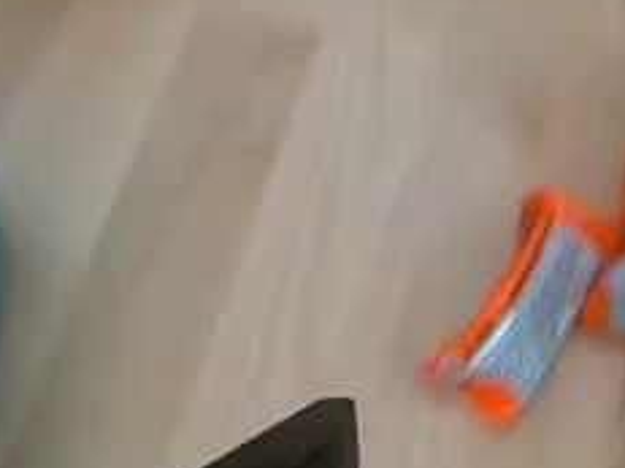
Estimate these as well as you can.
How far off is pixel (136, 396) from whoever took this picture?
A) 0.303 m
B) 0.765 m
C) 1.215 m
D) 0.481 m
A)
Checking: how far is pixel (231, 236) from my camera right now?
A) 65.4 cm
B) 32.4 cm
B)
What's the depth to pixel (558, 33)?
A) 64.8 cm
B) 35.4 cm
B)
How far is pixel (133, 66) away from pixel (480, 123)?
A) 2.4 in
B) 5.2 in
B)
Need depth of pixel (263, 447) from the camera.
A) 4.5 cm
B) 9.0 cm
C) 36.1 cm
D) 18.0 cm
B)
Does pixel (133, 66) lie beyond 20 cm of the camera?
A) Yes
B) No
A)
